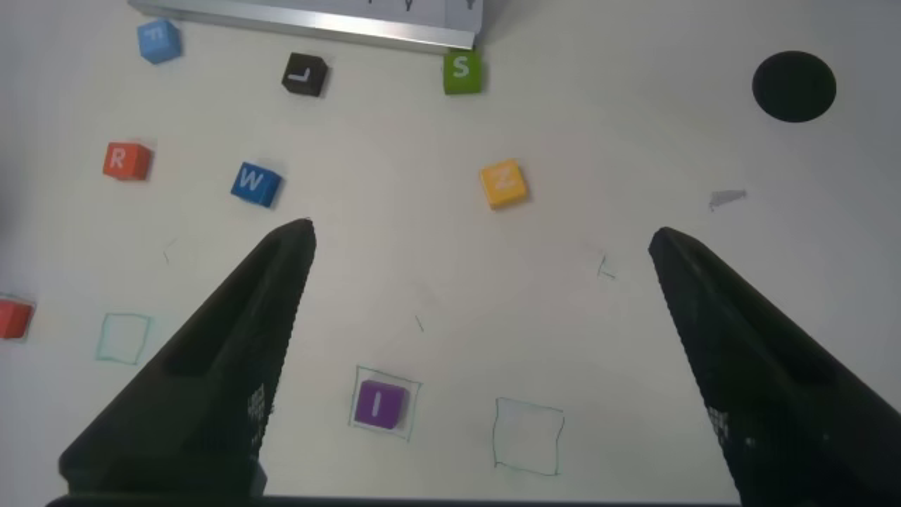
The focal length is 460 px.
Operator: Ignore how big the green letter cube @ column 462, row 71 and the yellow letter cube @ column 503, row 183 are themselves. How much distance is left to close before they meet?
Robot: approx. 6.6 cm
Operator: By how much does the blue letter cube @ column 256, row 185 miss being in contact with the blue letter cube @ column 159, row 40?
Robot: approx. 13.9 cm
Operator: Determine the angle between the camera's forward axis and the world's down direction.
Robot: approx. 11°
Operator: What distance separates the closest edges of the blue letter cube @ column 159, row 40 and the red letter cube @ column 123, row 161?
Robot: approx. 8.2 cm
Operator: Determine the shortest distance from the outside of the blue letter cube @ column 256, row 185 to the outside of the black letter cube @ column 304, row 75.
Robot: approx. 7.2 cm
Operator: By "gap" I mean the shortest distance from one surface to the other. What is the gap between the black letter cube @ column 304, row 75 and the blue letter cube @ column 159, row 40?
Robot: approx. 11.6 cm
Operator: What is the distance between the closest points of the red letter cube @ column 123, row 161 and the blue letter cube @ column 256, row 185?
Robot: approx. 9.5 cm
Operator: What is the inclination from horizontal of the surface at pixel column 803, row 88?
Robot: approx. 0°
